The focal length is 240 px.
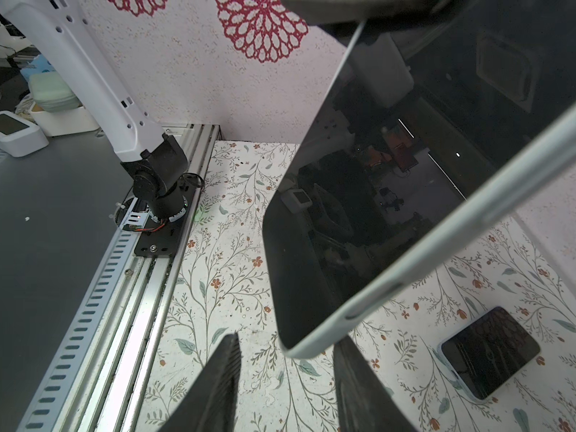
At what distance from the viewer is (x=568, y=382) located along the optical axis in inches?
13.90

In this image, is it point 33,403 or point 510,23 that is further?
point 33,403

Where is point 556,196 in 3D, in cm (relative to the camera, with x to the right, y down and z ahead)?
(56.6, -3.9, 50.5)

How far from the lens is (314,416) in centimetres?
31.1

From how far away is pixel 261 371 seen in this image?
336mm

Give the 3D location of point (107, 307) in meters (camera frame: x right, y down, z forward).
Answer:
(-0.277, 0.131, 0.374)

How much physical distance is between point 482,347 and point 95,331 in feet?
1.868

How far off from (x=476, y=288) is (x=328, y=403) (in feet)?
1.070

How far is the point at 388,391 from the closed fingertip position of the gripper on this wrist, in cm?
32.5

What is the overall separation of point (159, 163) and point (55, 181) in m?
0.338

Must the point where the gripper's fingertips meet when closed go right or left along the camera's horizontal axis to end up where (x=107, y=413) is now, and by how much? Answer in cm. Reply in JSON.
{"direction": "left", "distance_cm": 22.0}

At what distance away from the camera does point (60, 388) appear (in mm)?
313

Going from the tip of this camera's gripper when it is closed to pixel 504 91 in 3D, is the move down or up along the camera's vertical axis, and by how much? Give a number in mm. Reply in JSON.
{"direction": "up", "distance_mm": 69}

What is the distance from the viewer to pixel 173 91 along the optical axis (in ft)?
2.080

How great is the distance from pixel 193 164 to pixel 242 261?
288 millimetres

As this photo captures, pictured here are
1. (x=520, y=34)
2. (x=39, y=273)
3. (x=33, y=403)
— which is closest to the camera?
(x=520, y=34)

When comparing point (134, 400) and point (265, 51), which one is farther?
point (265, 51)

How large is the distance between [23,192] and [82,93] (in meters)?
0.360

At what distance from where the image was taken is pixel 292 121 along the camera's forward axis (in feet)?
2.289

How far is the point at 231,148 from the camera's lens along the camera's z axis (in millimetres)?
635

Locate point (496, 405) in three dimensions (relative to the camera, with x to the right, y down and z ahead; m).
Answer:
(0.282, 0.239, 0.331)

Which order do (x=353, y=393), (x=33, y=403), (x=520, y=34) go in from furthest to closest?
(x=33, y=403) → (x=353, y=393) → (x=520, y=34)

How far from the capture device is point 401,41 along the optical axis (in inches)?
2.71

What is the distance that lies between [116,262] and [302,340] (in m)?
0.453

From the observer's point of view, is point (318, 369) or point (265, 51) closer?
point (318, 369)

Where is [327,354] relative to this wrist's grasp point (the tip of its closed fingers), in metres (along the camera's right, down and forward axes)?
(0.058, 0.140, 0.259)

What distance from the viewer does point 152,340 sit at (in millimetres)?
352
